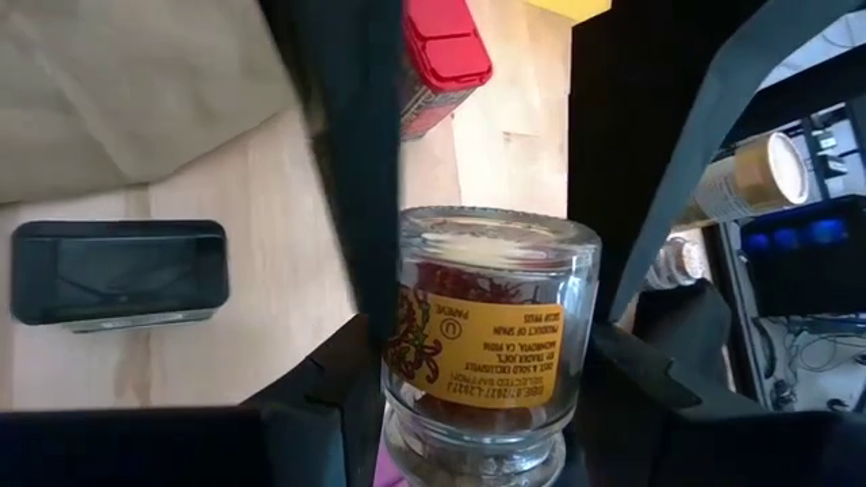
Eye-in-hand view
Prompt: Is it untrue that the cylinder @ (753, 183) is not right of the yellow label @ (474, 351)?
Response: yes

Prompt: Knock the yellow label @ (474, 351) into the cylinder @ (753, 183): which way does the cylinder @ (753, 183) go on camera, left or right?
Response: right

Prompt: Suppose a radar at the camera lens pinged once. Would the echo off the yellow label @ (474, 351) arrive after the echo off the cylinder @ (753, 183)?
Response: no

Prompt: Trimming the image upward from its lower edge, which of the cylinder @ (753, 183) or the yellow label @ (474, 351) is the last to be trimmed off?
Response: the cylinder

